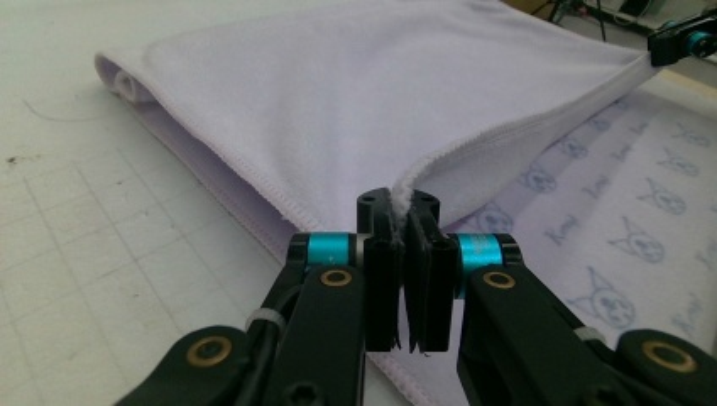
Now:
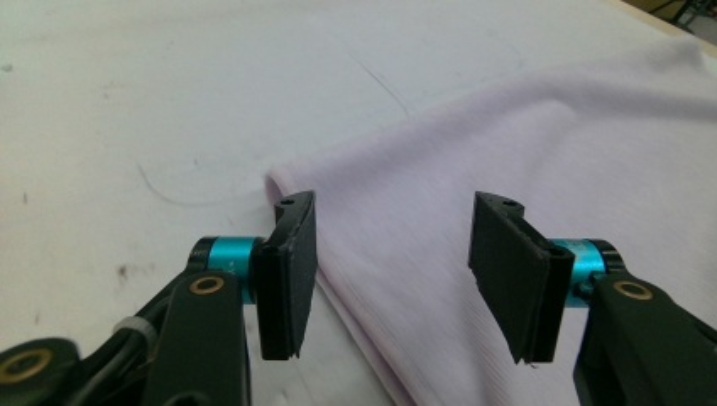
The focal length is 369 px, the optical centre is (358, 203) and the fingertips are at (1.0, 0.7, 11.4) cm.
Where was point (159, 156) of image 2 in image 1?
[43, 94]
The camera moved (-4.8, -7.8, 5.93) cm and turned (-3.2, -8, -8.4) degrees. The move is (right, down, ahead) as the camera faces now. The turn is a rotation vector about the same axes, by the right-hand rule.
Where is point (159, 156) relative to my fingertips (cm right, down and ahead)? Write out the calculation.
Match in image 1: (43, 94)
Lens distortion: small
Corrected for the turn = (43, 94) rotated by (3.2, 8, 8.4) degrees = (136, 45)
Disparity in y = 45 - 156 = -111 px
Pixels from centre = 45 - 203 = -158 px
Depth = (focal length × move down - pixels from centre × move ahead) / disparity = (369 × (-7.8) - (-158) × 5.93) / (-111) = (-2878.2 - (-936.94)) / (-111) = -1941.26 / (-111) = 17.5 cm
Right of the camera = (x - centre x) × depth / focal length = (159 - 358) × 17.5 / 369 = -9.4 cm
Down from the camera = (y - centre y) × depth / focal length = (156 - 203) × 17.5 / 369 = -2.2 cm
From the fingertips = (right, down, depth) - fingertips = (-9.4, -2.2, 17.5) - (1.0, 0.7, 11.4) = (-10.4, -2.9, 6.1) cm
Between the fingers? no
